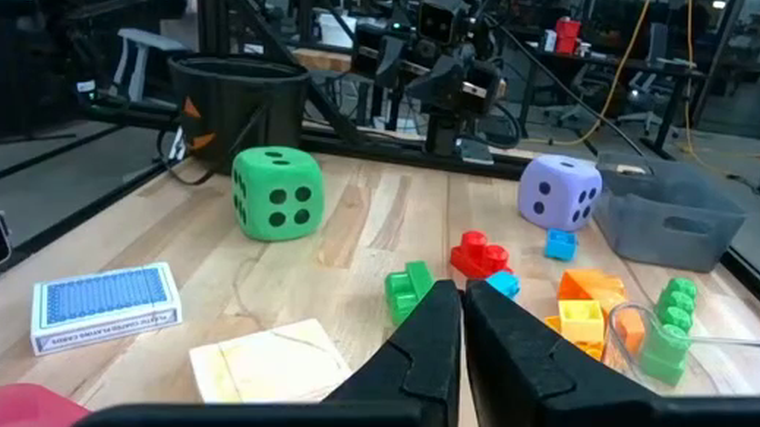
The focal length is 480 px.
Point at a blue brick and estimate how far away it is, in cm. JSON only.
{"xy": [563, 240], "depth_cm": 55.0}
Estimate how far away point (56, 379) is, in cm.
31.3
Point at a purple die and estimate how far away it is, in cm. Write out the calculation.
Location: (563, 183)
Edge pixels: (521, 185), (595, 200)
Apparent size = sqrt((595 - 521)^2 + (200 - 185)^2) = 76 px
True size: about 9.7 cm
Distance from the camera = focal length * true size / apparent size = 480 * 9.7 / 76 = 61.3 cm
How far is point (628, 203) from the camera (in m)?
0.543
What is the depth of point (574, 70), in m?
3.713
